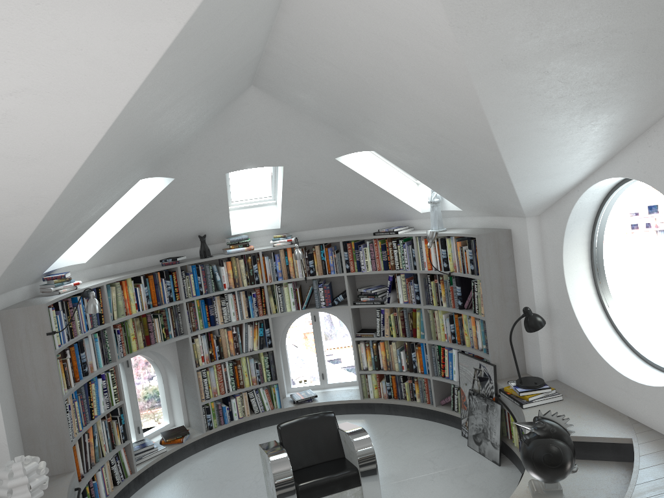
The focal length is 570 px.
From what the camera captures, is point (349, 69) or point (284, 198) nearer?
point (349, 69)

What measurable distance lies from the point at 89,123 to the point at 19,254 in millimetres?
1612

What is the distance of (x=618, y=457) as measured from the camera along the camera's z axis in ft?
13.0

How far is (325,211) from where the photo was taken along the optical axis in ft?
21.3

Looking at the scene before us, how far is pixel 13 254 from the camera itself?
11.3ft

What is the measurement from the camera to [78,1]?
173 cm

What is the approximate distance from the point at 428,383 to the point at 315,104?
11.2 ft

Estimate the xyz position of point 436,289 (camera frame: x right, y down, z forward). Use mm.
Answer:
(1080, 599, 5963)

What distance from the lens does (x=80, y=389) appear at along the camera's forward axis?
195 inches

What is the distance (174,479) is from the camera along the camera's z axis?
18.7ft

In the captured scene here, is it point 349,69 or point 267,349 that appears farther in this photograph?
point 267,349

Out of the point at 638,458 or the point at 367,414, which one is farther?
the point at 367,414

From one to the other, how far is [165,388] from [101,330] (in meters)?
1.45

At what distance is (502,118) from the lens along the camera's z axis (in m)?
3.08

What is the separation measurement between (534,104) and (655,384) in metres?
2.31

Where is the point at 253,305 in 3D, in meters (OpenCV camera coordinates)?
(-0.90, 0.84, 6.61)

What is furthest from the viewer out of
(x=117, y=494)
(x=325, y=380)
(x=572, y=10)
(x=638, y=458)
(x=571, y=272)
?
(x=325, y=380)

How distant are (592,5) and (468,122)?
1.02 m

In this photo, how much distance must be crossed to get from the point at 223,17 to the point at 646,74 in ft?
7.08

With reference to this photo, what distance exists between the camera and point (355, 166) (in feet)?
18.5

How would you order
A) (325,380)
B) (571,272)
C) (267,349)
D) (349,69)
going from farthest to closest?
1. (325,380)
2. (267,349)
3. (571,272)
4. (349,69)

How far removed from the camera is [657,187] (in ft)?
12.0

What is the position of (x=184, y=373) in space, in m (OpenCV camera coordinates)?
(-1.65, 1.59, 6.42)
